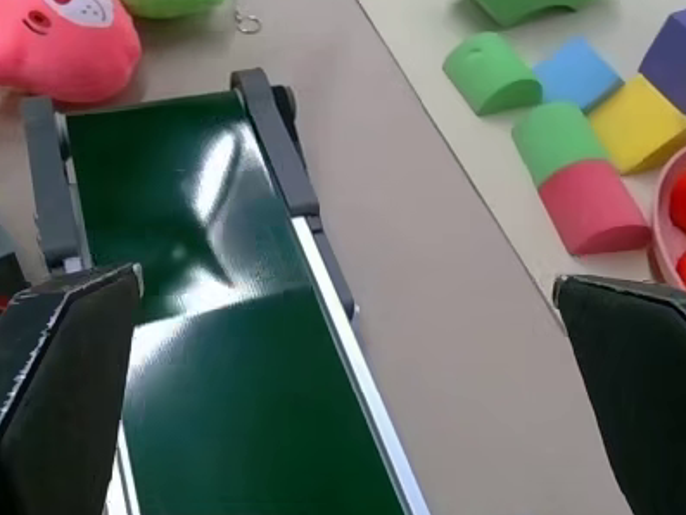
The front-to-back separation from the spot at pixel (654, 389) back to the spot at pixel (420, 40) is 389 mm.
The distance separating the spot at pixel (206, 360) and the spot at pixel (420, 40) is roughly 312 mm.
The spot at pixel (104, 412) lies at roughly 82 mm from the camera.
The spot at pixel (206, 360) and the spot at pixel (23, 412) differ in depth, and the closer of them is the spot at pixel (23, 412).
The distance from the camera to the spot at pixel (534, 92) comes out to 430 mm.
